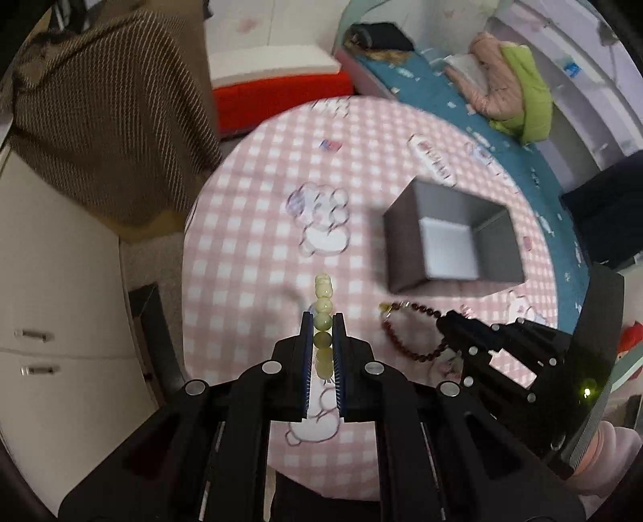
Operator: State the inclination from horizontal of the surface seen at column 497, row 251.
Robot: Roughly 88°
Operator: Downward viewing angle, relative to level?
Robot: Roughly 69°
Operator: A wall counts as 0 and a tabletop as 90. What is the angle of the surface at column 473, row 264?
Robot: Roughly 89°
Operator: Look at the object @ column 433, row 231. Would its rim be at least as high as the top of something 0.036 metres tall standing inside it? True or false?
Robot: True
